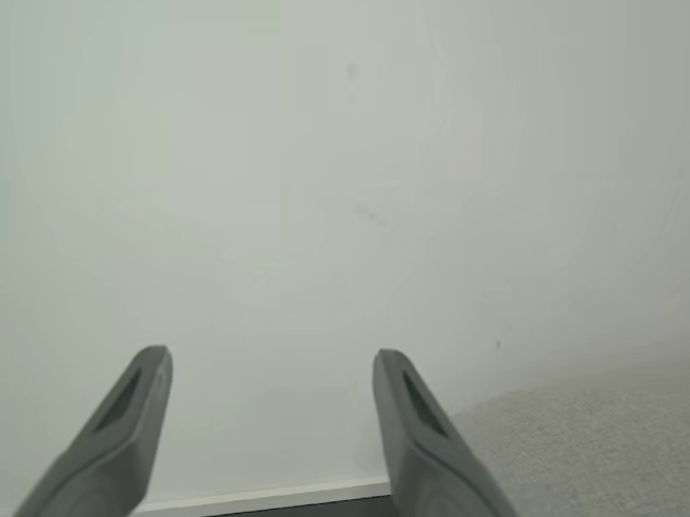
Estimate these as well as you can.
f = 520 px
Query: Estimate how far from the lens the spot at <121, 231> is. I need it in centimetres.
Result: 57.4
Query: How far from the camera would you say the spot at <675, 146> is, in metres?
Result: 0.617
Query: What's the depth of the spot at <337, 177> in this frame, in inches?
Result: 23.1
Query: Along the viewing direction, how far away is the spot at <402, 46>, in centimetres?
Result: 56.0
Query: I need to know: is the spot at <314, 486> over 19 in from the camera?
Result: Yep.
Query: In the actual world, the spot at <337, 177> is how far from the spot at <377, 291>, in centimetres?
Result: 14.3
